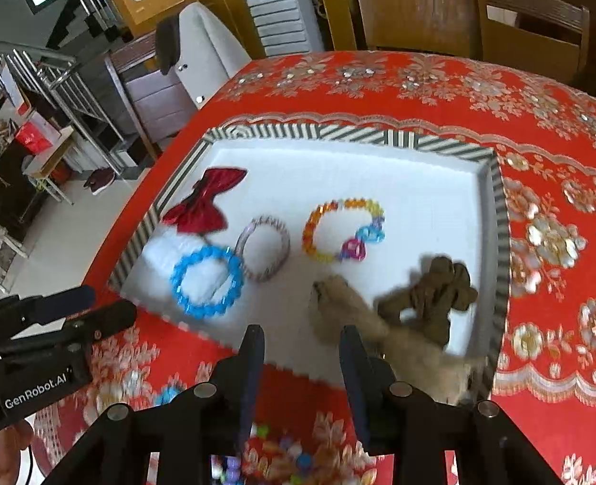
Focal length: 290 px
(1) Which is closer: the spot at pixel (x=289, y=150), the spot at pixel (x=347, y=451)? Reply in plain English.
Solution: The spot at pixel (x=347, y=451) is closer.
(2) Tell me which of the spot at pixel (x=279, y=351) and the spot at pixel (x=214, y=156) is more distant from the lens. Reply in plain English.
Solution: It's the spot at pixel (x=214, y=156).
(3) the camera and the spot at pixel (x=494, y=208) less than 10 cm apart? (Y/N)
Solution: N
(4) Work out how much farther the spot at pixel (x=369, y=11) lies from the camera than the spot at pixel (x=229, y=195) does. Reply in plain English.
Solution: The gap is 36.4 cm.
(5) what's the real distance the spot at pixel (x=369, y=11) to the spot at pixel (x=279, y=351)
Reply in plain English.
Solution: Straight line: 94.4 cm.
